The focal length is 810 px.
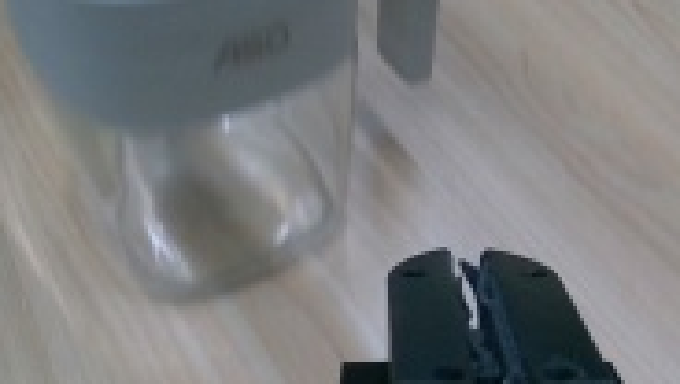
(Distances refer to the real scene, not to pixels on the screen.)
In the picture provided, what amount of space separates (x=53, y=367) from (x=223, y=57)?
102mm

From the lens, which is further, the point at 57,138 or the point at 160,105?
the point at 57,138

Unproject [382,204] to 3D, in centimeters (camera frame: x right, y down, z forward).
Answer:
(1.4, 0.5, 25.9)

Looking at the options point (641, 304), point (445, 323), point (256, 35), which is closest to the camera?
point (445, 323)

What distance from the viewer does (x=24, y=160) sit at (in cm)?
26.5

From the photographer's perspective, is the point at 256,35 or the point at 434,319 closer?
the point at 434,319

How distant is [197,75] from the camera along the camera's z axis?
6.88 inches

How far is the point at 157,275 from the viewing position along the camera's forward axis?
0.779 feet

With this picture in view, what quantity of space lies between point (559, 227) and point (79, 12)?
0.160 metres

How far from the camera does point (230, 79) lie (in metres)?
0.178

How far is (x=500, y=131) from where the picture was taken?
28.3 cm

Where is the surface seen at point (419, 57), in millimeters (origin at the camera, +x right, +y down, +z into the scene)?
(28, -46, 282)

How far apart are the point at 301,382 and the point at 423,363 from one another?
0.468ft

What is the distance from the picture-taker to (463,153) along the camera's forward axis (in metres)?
0.276

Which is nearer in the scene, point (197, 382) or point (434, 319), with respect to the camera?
point (434, 319)

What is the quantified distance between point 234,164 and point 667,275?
14.2cm

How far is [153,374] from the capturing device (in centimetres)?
21.7

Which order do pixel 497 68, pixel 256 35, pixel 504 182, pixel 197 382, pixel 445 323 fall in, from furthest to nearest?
pixel 497 68 → pixel 504 182 → pixel 197 382 → pixel 256 35 → pixel 445 323

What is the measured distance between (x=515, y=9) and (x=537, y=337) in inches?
10.47

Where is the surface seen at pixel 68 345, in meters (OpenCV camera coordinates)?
(-0.074, 0.042, 0.223)

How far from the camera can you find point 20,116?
0.910 feet

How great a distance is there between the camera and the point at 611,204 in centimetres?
26.3

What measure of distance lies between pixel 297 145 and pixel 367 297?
0.193 ft
